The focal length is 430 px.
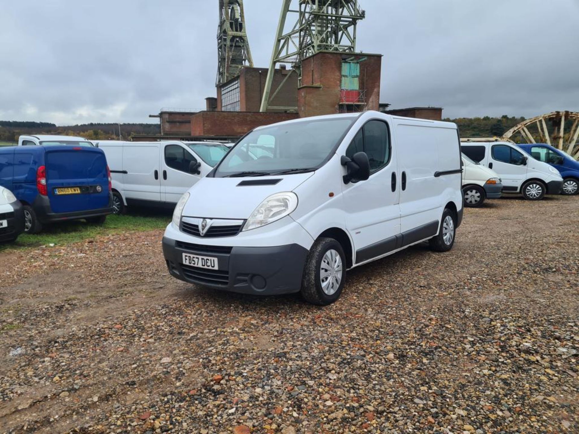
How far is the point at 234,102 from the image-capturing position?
50750 millimetres

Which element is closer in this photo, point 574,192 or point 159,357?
point 159,357

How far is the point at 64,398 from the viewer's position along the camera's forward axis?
9.34 ft

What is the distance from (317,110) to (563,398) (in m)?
32.4

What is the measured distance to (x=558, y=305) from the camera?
4332 millimetres

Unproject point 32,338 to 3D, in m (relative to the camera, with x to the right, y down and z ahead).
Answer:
(-2.28, 1.08, 3.80)

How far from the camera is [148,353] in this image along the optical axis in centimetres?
346

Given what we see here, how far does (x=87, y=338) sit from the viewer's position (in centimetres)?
377

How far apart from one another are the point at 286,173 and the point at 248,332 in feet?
5.31

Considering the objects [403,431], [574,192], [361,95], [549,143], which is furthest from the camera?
[361,95]

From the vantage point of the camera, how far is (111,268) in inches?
247

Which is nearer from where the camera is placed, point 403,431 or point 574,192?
point 403,431

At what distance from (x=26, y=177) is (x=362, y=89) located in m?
31.0

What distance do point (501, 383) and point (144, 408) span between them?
7.85ft

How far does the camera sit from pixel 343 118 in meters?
4.94

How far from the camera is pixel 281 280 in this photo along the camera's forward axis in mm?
3994

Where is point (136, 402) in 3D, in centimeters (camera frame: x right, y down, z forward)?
(-100, 121, 279)

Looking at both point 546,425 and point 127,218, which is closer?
point 546,425

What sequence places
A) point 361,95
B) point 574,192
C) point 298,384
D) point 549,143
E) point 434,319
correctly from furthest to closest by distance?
point 361,95 > point 549,143 > point 574,192 > point 434,319 > point 298,384

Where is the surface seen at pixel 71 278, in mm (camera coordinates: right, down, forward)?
(-2934, 827, 5766)

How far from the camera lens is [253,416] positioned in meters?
2.65

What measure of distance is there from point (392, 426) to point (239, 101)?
48653 millimetres

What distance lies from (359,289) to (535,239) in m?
4.56
